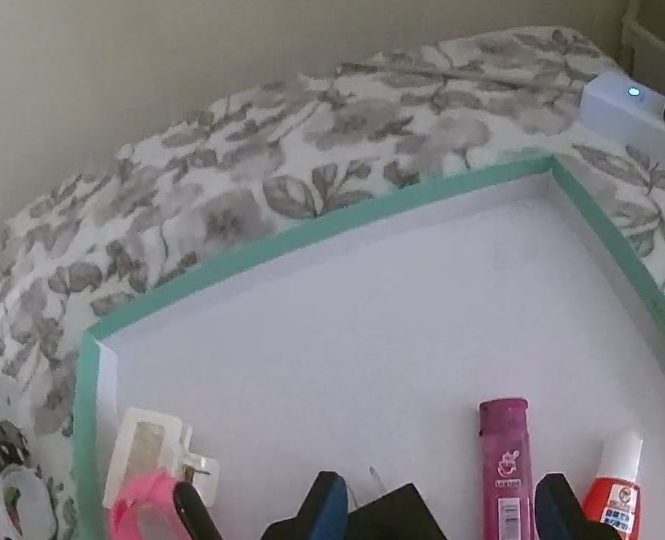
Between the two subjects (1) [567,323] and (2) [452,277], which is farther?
(2) [452,277]

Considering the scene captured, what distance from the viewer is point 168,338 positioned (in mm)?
258

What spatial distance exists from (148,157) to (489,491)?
16.42 inches

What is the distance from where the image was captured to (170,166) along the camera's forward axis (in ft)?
1.276

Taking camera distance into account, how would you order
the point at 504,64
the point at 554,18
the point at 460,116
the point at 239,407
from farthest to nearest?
the point at 554,18, the point at 504,64, the point at 460,116, the point at 239,407

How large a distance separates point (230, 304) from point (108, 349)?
8.9 cm

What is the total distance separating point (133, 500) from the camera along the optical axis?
0.150m

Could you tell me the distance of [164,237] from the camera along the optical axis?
31.6 cm

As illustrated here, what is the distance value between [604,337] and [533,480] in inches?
3.11

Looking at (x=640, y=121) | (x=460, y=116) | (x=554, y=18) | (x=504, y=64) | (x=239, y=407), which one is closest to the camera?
(x=239, y=407)

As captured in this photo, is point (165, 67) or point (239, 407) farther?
point (165, 67)

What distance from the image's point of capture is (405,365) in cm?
20.3

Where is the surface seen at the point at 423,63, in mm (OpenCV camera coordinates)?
(73, -196, 384)

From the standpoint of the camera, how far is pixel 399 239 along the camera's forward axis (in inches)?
9.82

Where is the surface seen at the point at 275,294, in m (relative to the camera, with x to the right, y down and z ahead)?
(-0.032, 0.013, 0.251)

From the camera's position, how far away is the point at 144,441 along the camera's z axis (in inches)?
7.52

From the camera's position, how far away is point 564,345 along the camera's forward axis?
0.186 m

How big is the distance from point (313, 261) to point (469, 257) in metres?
0.085

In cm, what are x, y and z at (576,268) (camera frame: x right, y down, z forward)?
(12.5, -0.5, 20.9)

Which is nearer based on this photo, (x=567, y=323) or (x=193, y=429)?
(x=567, y=323)

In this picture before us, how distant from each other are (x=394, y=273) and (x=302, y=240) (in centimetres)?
5.3

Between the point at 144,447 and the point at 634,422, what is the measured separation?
8.91 inches

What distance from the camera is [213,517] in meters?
0.184
